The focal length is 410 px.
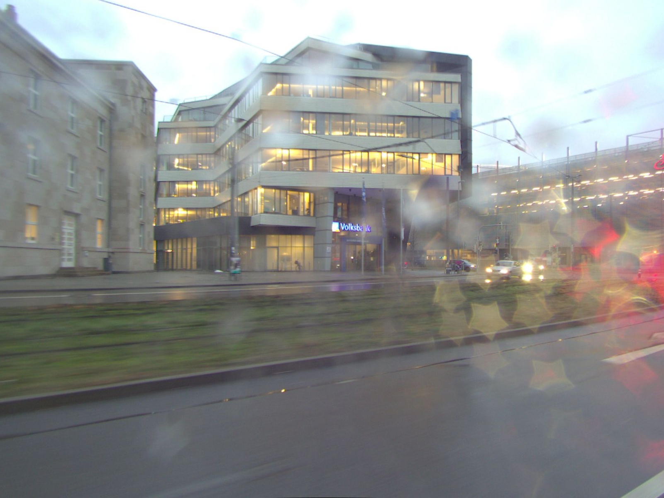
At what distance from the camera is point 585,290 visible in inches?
661

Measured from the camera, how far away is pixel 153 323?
8.32 m

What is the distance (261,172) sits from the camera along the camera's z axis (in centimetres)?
4056

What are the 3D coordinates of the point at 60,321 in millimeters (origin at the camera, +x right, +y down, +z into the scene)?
(-5522, 1409, 8257)

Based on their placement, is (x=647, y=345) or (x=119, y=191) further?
(x=119, y=191)

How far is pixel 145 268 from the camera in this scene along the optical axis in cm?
3326

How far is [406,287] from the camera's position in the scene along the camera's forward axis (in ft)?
61.4

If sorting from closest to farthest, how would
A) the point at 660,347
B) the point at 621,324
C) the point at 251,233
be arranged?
the point at 660,347, the point at 621,324, the point at 251,233

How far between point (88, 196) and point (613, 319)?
3000cm

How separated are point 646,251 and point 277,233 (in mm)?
74876

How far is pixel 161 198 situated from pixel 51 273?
36.0m

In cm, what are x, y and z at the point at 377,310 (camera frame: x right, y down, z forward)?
(113, 148, 1033)

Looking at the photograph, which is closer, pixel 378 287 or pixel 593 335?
pixel 593 335

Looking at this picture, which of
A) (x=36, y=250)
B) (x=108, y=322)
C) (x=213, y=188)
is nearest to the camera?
(x=108, y=322)

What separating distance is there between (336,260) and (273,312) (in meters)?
41.4

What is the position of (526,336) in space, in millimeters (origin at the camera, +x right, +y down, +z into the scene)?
(3712, 1609, 7827)

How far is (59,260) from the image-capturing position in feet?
80.2

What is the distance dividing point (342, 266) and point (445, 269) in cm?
1045

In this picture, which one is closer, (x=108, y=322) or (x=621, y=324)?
(x=108, y=322)

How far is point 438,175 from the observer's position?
42.8 meters

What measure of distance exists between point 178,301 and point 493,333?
9.22 m

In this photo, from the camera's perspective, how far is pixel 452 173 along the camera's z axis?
141ft

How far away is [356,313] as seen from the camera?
32.2 feet
